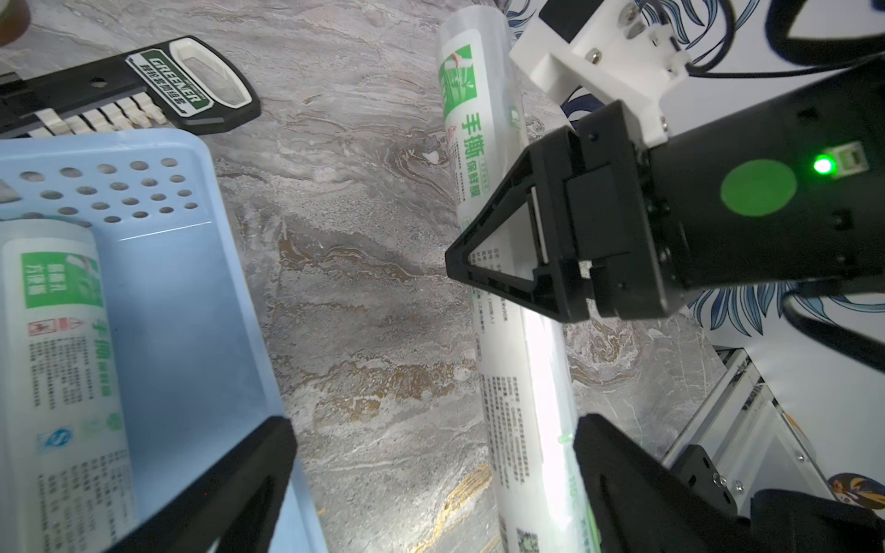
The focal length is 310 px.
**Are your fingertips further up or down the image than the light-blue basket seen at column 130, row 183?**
down

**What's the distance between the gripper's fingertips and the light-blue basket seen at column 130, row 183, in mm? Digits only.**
239

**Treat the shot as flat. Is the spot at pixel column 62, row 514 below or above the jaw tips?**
below

